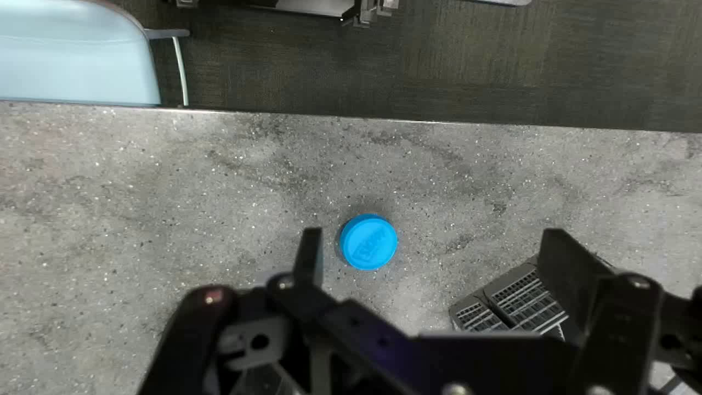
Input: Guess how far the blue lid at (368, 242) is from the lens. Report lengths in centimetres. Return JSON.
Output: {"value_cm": 51.8}
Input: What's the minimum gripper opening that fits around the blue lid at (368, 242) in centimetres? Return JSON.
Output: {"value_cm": 7.4}
